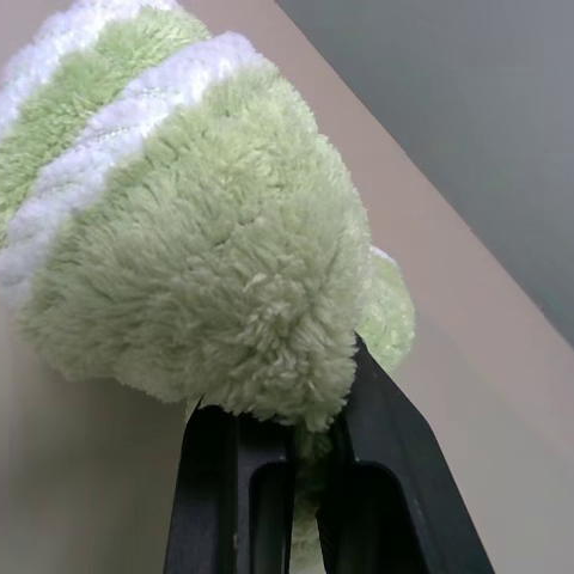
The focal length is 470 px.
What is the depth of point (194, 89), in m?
0.067
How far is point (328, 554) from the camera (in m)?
0.071
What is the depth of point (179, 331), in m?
0.062
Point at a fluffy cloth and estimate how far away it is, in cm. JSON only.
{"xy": [177, 239], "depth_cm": 5.9}
